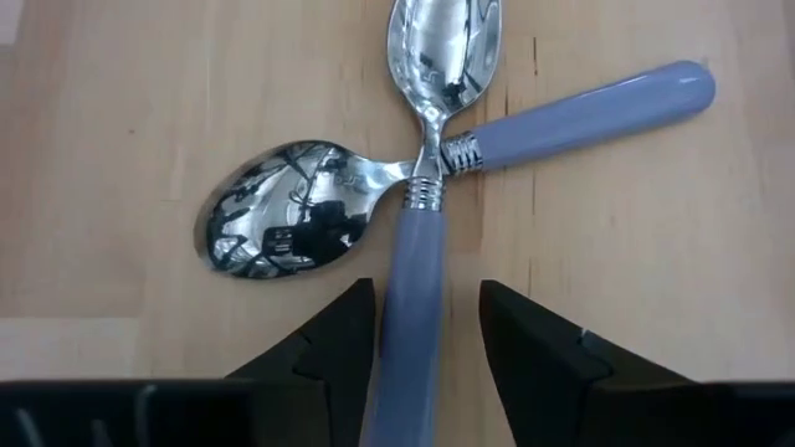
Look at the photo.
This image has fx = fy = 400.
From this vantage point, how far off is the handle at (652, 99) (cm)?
12.3
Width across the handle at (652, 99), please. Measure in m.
0.015
